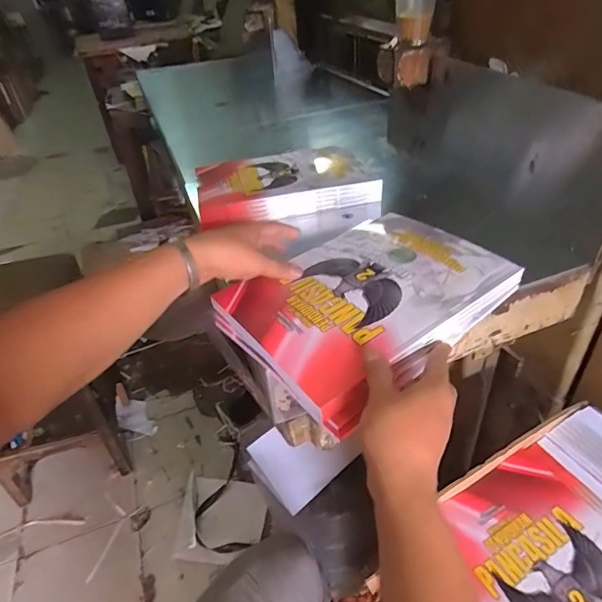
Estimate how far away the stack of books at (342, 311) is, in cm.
51.5
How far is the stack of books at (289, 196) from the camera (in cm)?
75.8
